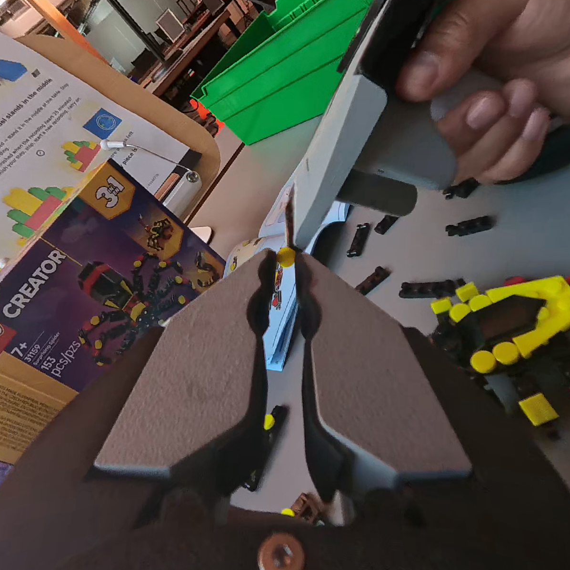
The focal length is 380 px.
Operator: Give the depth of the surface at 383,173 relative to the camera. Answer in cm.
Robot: 15.2 centimeters from the camera.
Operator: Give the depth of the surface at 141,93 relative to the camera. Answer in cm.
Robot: 41.3 centimeters from the camera.
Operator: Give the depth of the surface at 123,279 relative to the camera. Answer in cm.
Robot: 27.9 centimeters from the camera.
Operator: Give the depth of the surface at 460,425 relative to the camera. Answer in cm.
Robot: 7.1 centimeters from the camera.
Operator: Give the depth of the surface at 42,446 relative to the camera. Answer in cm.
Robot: 6.7 centimeters from the camera.
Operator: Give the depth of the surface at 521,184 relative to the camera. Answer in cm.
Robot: 21.2 centimeters from the camera.
